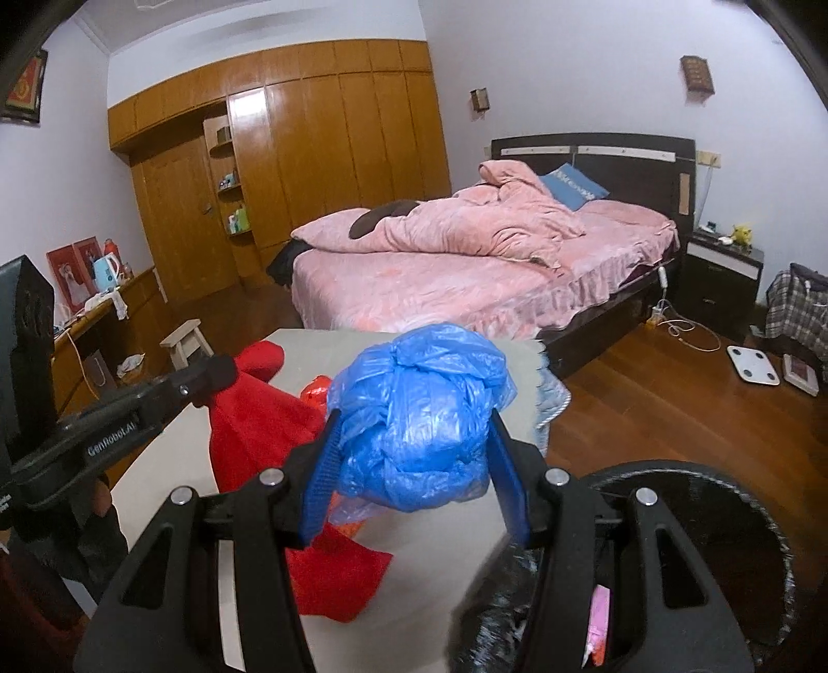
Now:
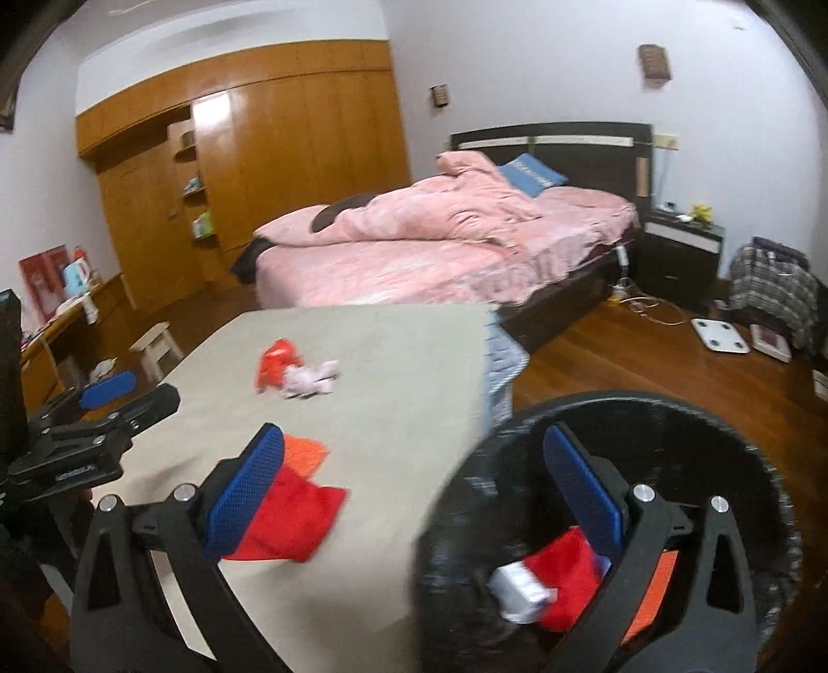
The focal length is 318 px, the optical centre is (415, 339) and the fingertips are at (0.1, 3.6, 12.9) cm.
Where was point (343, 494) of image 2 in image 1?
[388, 559]
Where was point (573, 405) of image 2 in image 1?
[619, 477]
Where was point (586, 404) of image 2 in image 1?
[631, 476]
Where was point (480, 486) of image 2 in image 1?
[527, 564]
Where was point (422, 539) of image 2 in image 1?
[466, 616]
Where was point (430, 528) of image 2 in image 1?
[474, 605]
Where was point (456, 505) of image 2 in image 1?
[501, 586]
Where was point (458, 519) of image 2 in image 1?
[503, 599]
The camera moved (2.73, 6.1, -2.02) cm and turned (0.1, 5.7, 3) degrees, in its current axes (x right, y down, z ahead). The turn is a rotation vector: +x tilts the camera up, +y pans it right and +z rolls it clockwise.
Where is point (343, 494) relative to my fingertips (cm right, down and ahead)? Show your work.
Match in image 1: (388, 559)
Lens distortion: too large to triangulate
Depth ≈ 24.6 cm
Right of the camera ≈ -6.2 cm
Down from the camera ≈ 13.3 cm
Offset = (right, down, depth) - fingertips = (-6.2, 13.3, 24.6) - (0.1, 3.6, 12.9) = (-6.3, 9.7, 11.7) cm
Between the fingers? no
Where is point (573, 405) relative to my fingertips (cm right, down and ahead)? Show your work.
Match in image 1: (619, 477)
Lens distortion: too large to triangulate
Depth ≈ 28.0 cm
Right of the camera ≈ 15.5 cm
Down from the camera ≈ 6.5 cm
Offset = (right, down, depth) - fingertips = (15.5, 6.5, 28.0) - (0.1, 3.6, 12.9) = (15.4, 2.9, 15.1) cm
Between the fingers? no
